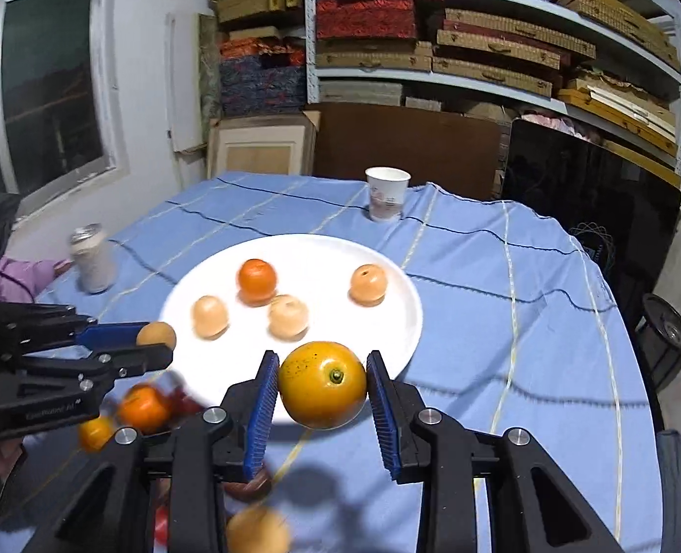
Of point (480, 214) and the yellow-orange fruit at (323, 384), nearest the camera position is the yellow-orange fruit at (323, 384).
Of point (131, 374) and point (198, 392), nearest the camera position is point (131, 374).
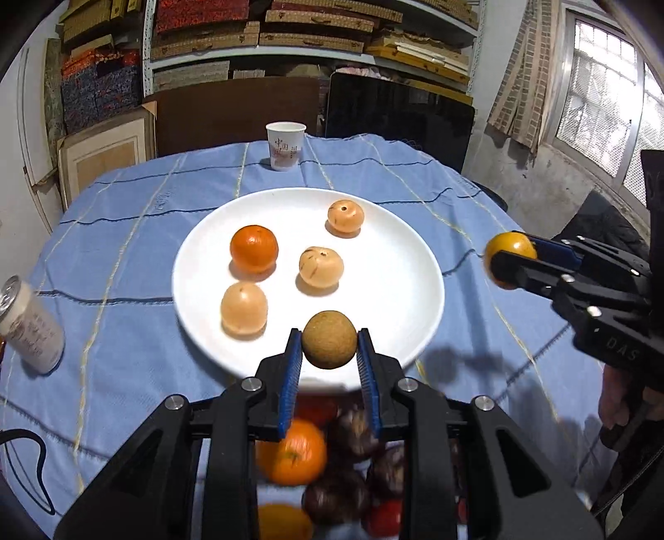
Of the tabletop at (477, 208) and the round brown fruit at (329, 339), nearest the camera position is the round brown fruit.
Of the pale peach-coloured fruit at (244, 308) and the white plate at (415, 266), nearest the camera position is the pale peach-coloured fruit.
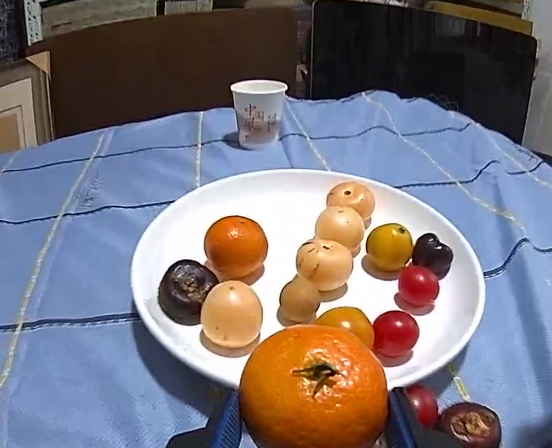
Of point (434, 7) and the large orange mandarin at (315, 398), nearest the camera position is the large orange mandarin at (315, 398).
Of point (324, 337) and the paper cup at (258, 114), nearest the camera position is point (324, 337).
